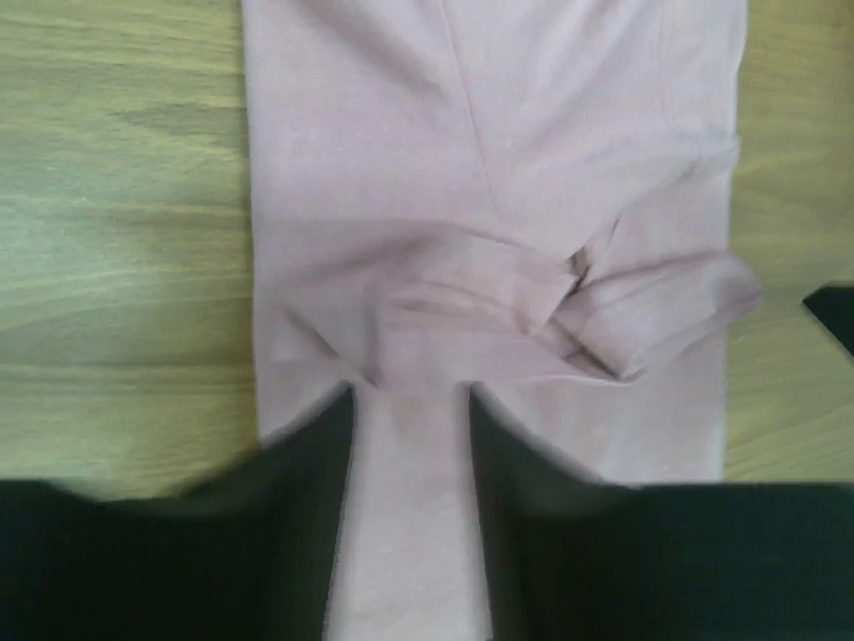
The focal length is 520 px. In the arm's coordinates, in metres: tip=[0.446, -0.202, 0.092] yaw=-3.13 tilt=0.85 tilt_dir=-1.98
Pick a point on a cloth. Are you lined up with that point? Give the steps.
Cloth: at (490, 180)
Going straight down, the gripper lands at: (351, 359)
Offset right in the image ≈ 0.055 m
Offset up in the image ≈ 0.068 m
Image right, in the arm's axes = (cos(yaw), sin(yaw)) = (cos(-3.13), sin(-3.13)) = (-1.000, -0.012)
Image up, in the arm's axes = (-sin(yaw), cos(yaw)) = (0.012, -1.000)
Move = offset right × image right + offset up × image up = 0.055 × (-1.000, -0.012) + 0.068 × (0.012, -1.000) = (-0.054, -0.069) m
Goal = tip + move = (0.446, -0.202) + (-0.054, -0.069) = (0.392, -0.271) m
Distance to move = √((-0.054)² + (-0.069)²) = 0.088 m
Lined up (within 0.02 m)? 0.088 ≥ 0.02, so no
